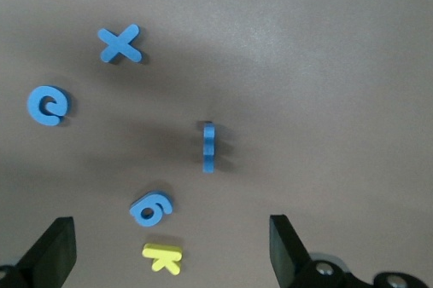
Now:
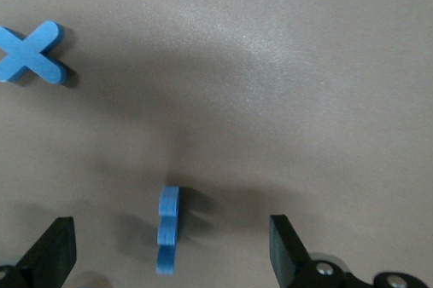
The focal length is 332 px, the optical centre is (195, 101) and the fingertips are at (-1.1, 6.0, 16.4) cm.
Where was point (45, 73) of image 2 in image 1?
[131, 56]
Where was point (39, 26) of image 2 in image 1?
[127, 28]
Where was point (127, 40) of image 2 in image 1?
[179, 34]
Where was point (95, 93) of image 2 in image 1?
[160, 67]
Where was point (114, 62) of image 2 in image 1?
[172, 48]
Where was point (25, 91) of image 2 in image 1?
[118, 68]
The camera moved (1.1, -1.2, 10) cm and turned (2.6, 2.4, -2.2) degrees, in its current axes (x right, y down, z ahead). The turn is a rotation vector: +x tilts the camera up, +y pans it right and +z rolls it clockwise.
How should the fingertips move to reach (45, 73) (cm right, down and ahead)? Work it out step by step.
In image 1: (131, 56)
Lens distortion: small
Corrected for the turn = (131, 56) rotated by (-2.6, -2.4, 2.2) degrees = (118, 68)
Disparity in x = 118 - 45 = 73 px
Pixels from centre = 118 - 195 = -77 px
Depth = (focal length * move right - pixels from centre * move ahead) / disparity = (332 * 1.1 - (-77) * 10) / 73 = (365.2 - (-770)) / 73 = 1135.2 / 73 = 15.6 cm
Right of the camera = (x - centre x) * depth / focal length = (45 - 195) * 15.6 / 332 = -7.0 cm
Down from the camera = (y - centre y) * depth / focal length = (73 - 101) * 15.6 / 332 = -1.3 cm
Offset = (right, down, depth) - fingertips = (-7.0, -1.3, 15.6) - (-1.1, 6.0, 16.4) = (-5.9, -7.3, -0.8) cm
Would the fingertips close on that exact spot? no
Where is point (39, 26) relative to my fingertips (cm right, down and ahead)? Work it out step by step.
In image 1: (127, 28)
Lens distortion: small
Corrected for the turn = (127, 28) rotated by (-2.6, -2.4, 2.2) degrees = (116, 40)
Disparity in x = 116 - 39 = 77 px
Pixels from centre = 116 - 195 = -79 px
Depth = (focal length * move right - pixels from centre * move ahead) / disparity = (332 * 1.1 - (-79) * 10) / 77 = (365.2 - (-790)) / 77 = 1155.2 / 77 = 15.0 cm
Right of the camera = (x - centre x) * depth / focal length = (39 - 195) * 15.0 / 332 = -7.0 cm
Down from the camera = (y - centre y) * depth / focal length = (26 - 101) * 15.0 / 332 = -3.4 cm
Offset = (right, down, depth) - fingertips = (-7.0, -3.4, 15.0) - (-1.1, 6.0, 16.4) = (-5.9, -9.4, -1.4) cm
Would the fingertips close on that exact spot? no
